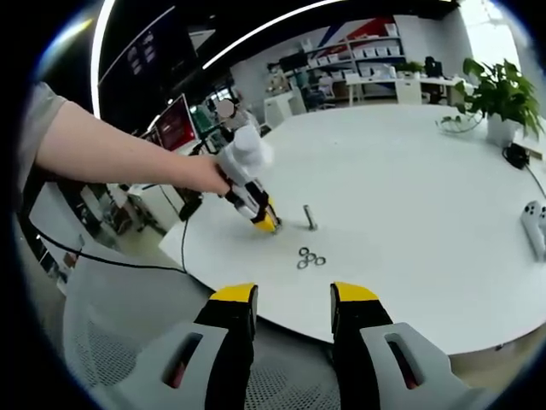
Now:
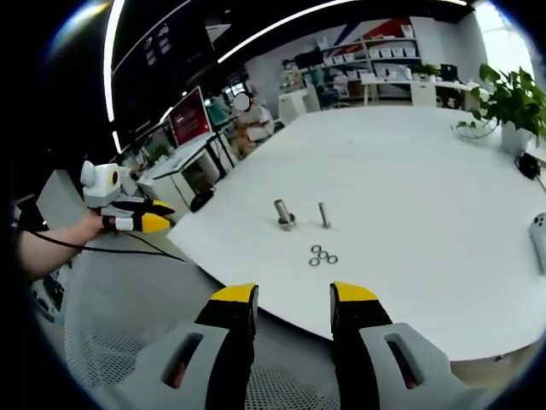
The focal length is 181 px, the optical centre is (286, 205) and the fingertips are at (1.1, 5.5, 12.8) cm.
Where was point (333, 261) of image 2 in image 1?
[321, 263]
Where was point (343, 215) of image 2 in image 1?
[329, 216]
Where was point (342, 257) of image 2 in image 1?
[330, 258]
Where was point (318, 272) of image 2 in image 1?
[306, 274]
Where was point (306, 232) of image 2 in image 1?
[293, 235]
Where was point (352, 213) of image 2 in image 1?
[339, 213]
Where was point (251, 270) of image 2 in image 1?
[241, 275]
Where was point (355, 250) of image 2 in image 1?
[342, 251]
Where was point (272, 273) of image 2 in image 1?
[262, 278]
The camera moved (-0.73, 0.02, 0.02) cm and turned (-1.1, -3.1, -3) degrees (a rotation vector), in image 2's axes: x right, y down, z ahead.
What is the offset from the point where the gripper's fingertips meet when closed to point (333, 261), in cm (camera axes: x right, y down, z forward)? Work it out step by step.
In image 1: (321, 263)
Lens distortion: small
Corrected for the turn = (321, 263) rotated by (1.1, 3.1, 3) degrees = (328, 262)
Shift in x = 328 - 333 = -5 px, too small to triangulate
Depth ~ 28.6 cm
Right of the camera ~ 7.8 cm
Down from the camera ~ 9.4 cm
From the fingertips = (right, down, depth) - fingertips = (7.8, 9.4, 28.6) - (1.1, 5.5, 12.8) = (6.7, 3.9, 15.8) cm
Would the fingertips close on that exact spot? no
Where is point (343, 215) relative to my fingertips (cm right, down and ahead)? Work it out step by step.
In image 1: (329, 216)
Lens distortion: small
Corrected for the turn = (329, 216) rotated by (1.1, 3.1, 3) degrees = (339, 215)
Shift in x = 339 - 343 = -4 px, too small to triangulate
Depth ~ 35.6 cm
Right of the camera ~ 11.5 cm
Down from the camera ~ 2.1 cm
From the fingertips = (right, down, depth) - fingertips = (11.5, 2.1, 35.6) - (1.1, 5.5, 12.8) = (10.4, -3.4, 22.8) cm
Would the fingertips close on that exact spot? no
